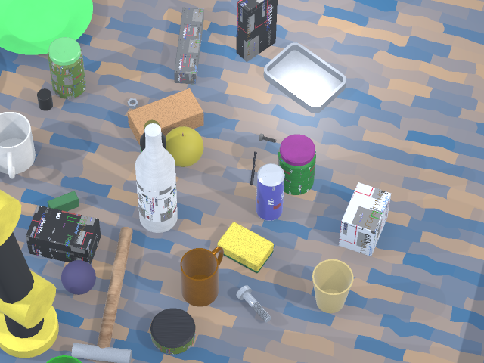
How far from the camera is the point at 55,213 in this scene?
3094mm

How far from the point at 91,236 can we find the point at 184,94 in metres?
0.40

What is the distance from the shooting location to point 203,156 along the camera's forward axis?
10.673ft

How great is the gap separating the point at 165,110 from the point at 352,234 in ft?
1.58

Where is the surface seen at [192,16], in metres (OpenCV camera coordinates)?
(-0.106, -0.355, 3.407)

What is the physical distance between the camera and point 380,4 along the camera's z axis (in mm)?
3479

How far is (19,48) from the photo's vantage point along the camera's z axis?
3.38 meters

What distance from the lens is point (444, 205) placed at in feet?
10.48

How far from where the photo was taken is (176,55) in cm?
334.8

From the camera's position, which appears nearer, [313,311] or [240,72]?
[313,311]

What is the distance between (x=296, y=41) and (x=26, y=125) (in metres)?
0.62

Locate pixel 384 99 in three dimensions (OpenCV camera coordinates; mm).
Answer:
(300, -172, 3337)

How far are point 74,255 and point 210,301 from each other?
0.28 meters

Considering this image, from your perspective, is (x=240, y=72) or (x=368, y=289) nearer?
(x=368, y=289)

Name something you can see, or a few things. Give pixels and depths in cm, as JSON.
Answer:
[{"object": "can", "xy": [270, 191], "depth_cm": 307.5}]

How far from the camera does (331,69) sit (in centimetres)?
335.4

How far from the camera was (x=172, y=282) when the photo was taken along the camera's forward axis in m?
3.09

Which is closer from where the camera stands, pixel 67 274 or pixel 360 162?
pixel 67 274
